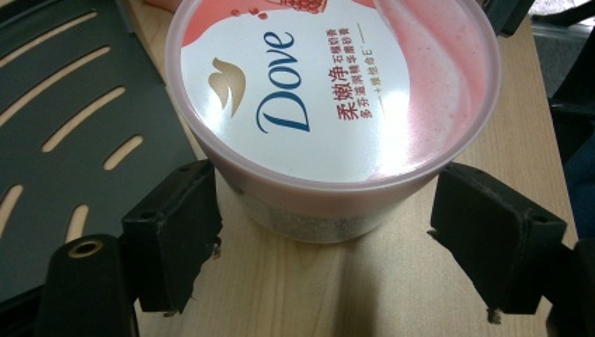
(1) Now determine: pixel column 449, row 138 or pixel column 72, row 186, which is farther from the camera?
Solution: pixel column 72, row 186
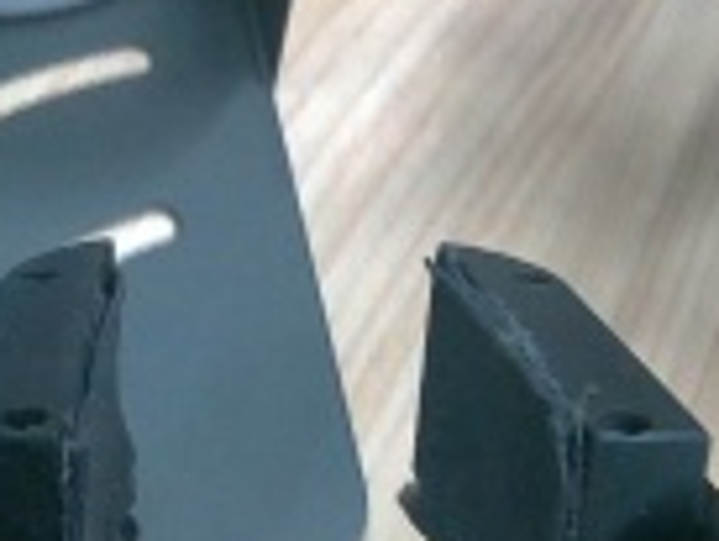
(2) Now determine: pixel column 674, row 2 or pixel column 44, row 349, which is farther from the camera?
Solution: pixel column 674, row 2
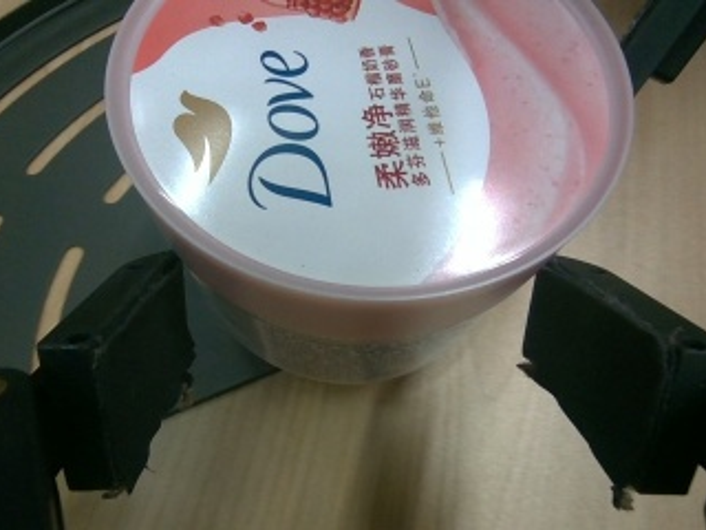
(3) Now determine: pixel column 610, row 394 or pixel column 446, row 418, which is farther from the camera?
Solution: pixel column 446, row 418
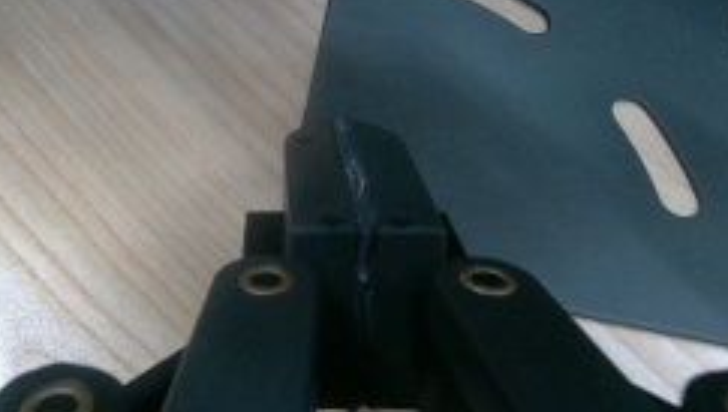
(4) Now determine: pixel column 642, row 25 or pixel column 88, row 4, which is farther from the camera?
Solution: pixel column 642, row 25
